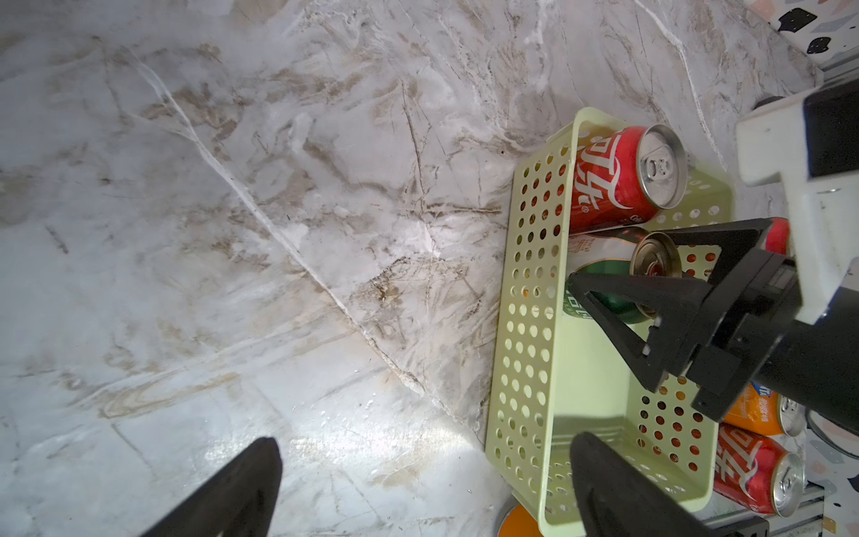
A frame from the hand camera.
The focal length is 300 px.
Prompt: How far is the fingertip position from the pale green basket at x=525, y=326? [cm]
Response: 17.0 cm.

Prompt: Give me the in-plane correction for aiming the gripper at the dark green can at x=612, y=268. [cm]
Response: Right by 12.7 cm, then up by 0.3 cm.

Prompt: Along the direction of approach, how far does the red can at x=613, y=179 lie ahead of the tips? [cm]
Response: 14.5 cm.

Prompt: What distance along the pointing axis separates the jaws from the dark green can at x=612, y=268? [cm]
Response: 12.3 cm.

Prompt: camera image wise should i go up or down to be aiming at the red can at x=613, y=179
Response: Up.

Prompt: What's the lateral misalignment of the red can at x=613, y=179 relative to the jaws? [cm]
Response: Right by 12.6 cm.

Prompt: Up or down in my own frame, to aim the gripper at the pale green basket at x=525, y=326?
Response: Down.

